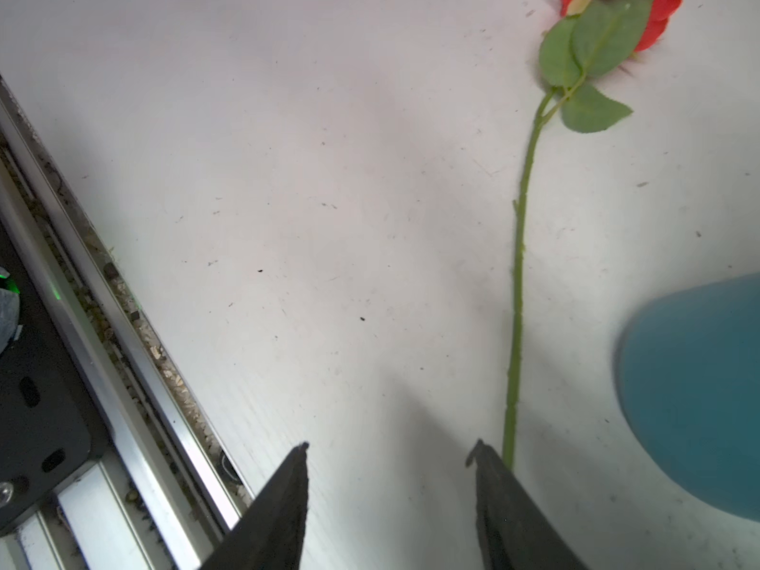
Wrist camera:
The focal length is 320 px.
Estimate how much forward motion is left before the fingertips draw even with the matte blue vase. [millimetres]
30 millimetres.
Is moving up or moving down in the wrist cam view what aims the gripper at the matte blue vase?
Up.
left/right distance from the fingertips to the matte blue vase
[millimetres]
126 millimetres to the right.
